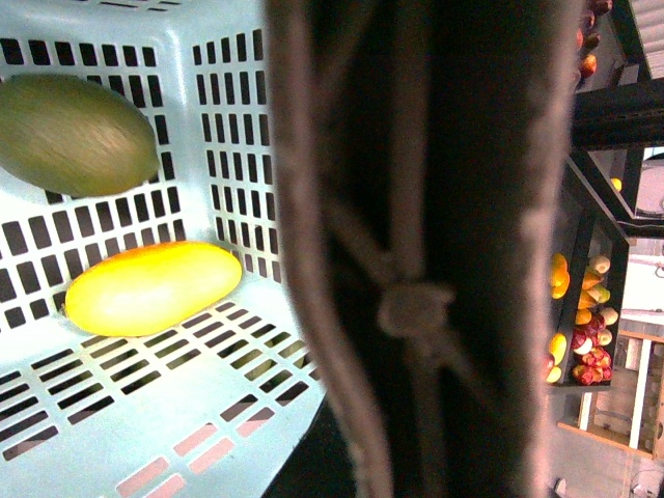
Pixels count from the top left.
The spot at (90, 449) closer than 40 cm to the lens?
Yes
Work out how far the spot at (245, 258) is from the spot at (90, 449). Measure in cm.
~17.1 cm
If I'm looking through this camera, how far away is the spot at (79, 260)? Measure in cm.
~29.0 cm
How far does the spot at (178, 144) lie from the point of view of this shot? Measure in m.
~0.315 m
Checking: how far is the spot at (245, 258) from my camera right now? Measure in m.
~0.344 m
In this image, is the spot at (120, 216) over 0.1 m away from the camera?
Yes
